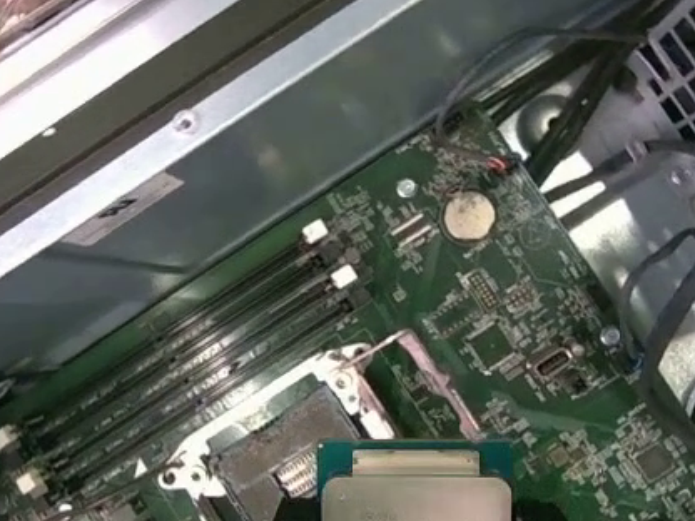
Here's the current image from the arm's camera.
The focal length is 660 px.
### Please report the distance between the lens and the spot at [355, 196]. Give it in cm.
About 27.3 centimetres

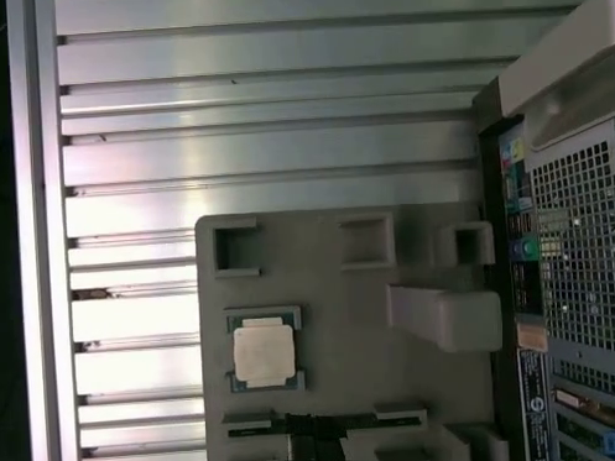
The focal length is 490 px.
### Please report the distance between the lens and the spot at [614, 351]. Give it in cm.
About 26.1 centimetres

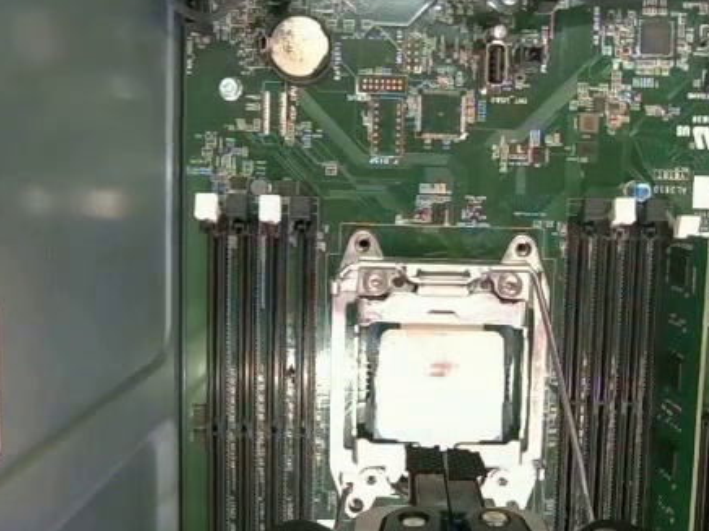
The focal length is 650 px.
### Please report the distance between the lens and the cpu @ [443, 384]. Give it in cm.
About 22.4 centimetres

